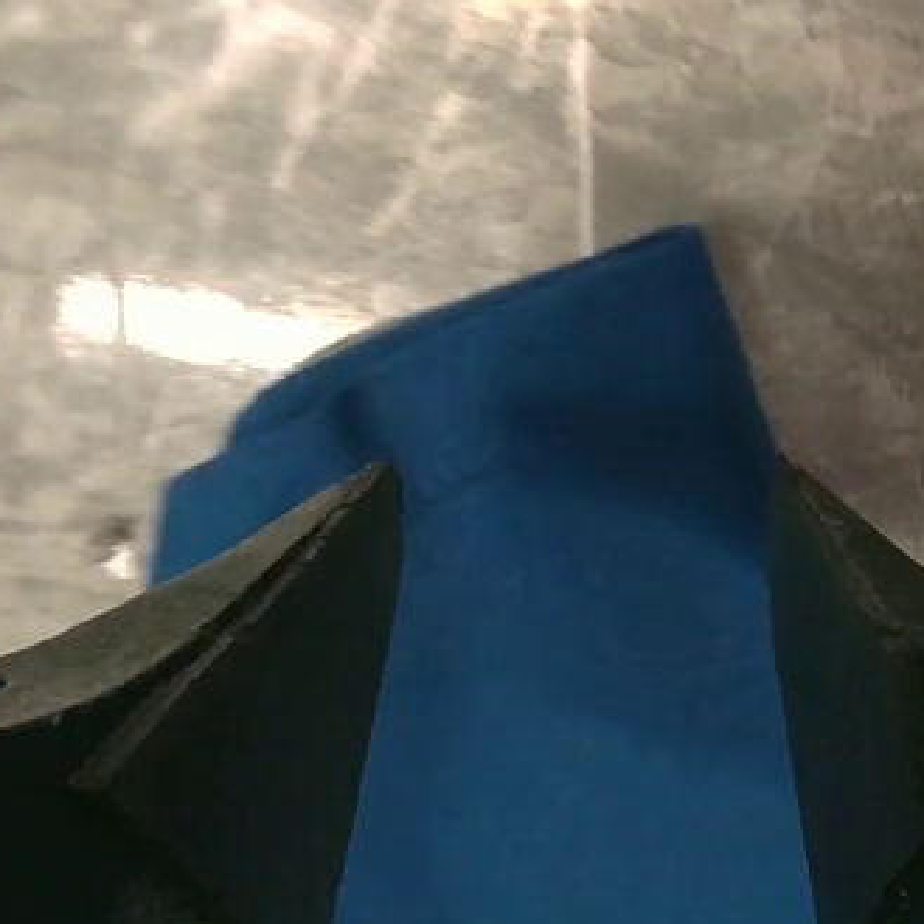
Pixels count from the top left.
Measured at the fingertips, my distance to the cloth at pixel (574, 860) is 3.4 in.
